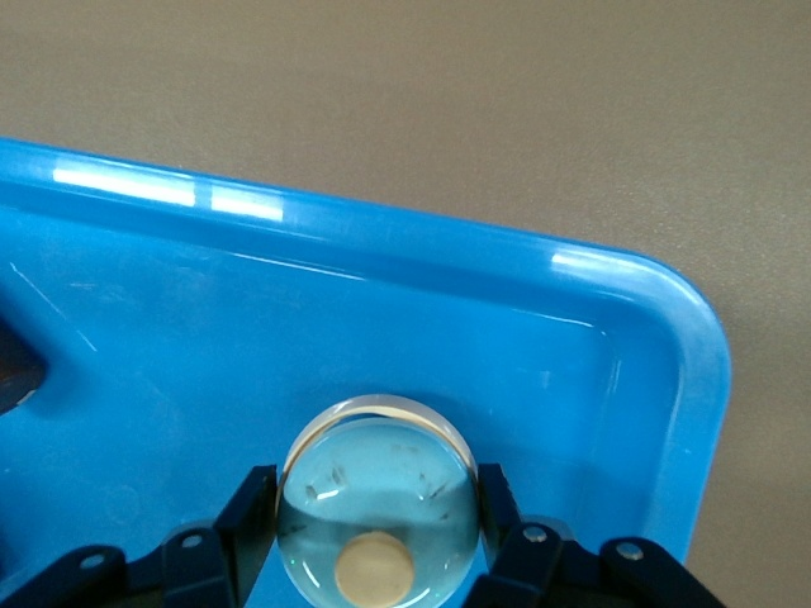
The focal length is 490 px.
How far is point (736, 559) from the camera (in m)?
0.169
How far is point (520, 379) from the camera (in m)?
0.170
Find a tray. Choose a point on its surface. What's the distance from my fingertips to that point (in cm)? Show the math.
Where the fingertips would meet: pixel (376, 484), depth ≈ 16.4 cm
Tray: pixel (200, 310), depth ≈ 18.3 cm
Ahead = object depth - fingertip depth = 18.3 - 16.4 = 1.9 cm
Right of the fingertips ≈ -6.7 cm
Down from the fingertips ≈ -5.8 cm
Distance = sqrt(ahead^2 + right^2 + down^2) = sqrt(1.9^2 + (-6.7)^2 + (-5.8)^2) = 9.1 cm
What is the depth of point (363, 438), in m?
0.134
